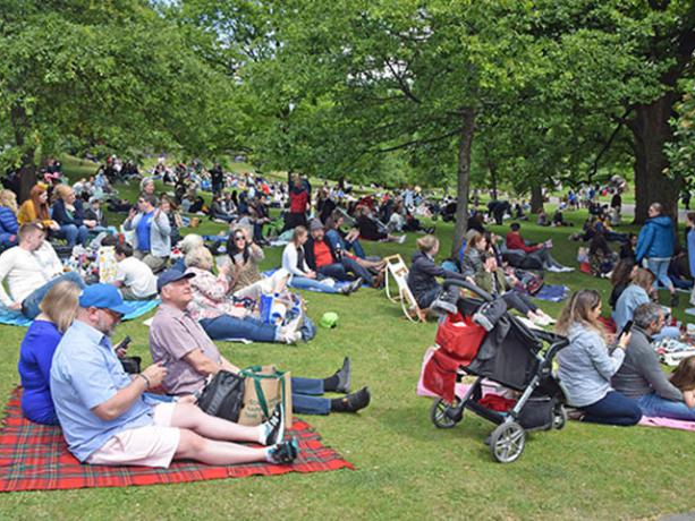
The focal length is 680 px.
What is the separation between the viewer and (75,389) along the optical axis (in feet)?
14.7

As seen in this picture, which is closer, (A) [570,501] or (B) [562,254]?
(A) [570,501]

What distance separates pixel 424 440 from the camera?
19.4 ft

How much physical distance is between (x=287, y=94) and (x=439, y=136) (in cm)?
473

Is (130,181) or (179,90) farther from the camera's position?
(130,181)

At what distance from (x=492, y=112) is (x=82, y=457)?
13.8 meters

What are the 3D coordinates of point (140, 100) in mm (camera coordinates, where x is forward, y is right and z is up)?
(19089, -5823, 4502)

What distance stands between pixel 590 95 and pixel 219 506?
13.0m

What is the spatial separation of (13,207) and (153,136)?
7893mm

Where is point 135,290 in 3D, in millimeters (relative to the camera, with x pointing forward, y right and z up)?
(10538, -3285, -466)

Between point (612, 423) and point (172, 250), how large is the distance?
30.7 ft

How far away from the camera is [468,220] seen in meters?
17.1

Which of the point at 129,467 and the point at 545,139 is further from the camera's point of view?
the point at 545,139

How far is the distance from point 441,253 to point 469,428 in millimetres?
13501

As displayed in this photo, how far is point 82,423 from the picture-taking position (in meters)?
4.62

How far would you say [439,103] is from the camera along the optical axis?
14004 mm

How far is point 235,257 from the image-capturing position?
1028 centimetres

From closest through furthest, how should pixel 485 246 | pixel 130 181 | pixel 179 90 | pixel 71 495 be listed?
pixel 71 495
pixel 485 246
pixel 179 90
pixel 130 181

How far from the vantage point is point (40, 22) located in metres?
17.8

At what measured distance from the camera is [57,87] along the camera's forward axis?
17916mm

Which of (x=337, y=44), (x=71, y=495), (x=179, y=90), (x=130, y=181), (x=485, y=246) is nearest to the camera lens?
(x=71, y=495)

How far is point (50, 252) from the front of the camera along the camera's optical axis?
9344 mm

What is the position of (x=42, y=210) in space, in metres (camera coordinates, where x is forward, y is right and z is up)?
(12.64, -5.68, 0.94)
